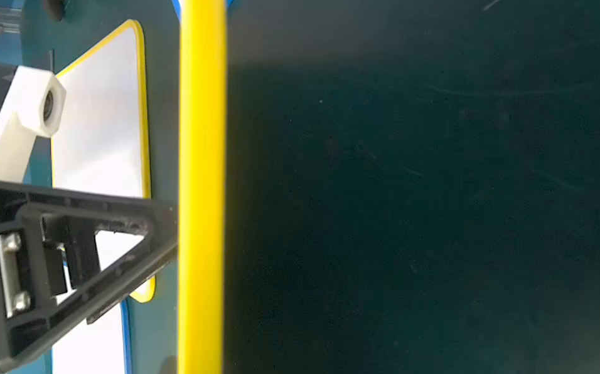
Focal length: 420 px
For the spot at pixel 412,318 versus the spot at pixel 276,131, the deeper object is the spot at pixel 276,131.
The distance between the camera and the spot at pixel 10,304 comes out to 14.0 cm.
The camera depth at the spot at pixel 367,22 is 16.4 cm.
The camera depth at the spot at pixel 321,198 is 18.6 cm.
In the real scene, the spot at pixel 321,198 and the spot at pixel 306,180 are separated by 1.1 cm, point to point.
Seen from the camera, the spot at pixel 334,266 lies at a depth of 18.4 cm.
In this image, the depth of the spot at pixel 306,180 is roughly 19.1 cm.
